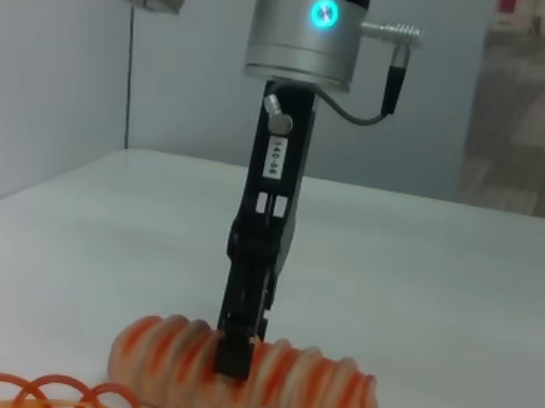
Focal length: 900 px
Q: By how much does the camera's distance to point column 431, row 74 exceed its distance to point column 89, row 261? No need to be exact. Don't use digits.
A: three hundred nine millimetres
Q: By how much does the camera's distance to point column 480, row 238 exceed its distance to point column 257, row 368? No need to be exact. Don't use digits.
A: three hundred fifty-four millimetres
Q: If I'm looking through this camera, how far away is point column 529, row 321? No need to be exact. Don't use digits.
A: six hundred thirty-five millimetres
